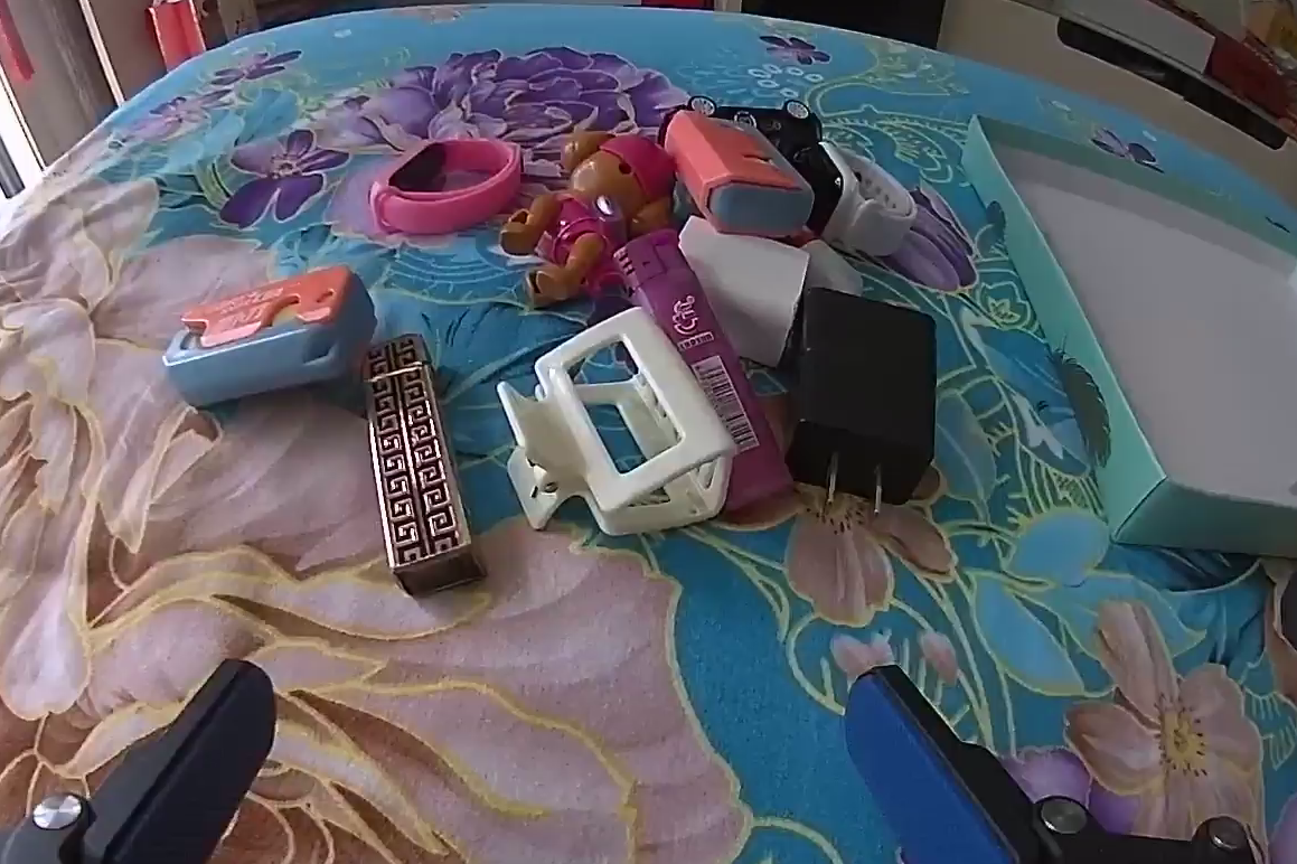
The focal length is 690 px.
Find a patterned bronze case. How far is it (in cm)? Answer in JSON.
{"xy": [428, 536], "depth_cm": 15.9}
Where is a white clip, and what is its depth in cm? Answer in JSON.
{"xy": [557, 460], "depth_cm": 15.6}
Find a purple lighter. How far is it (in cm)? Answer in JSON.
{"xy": [657, 279], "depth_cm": 18.3}
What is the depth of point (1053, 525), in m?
0.163
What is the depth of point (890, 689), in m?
0.096
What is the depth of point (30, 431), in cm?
20.3
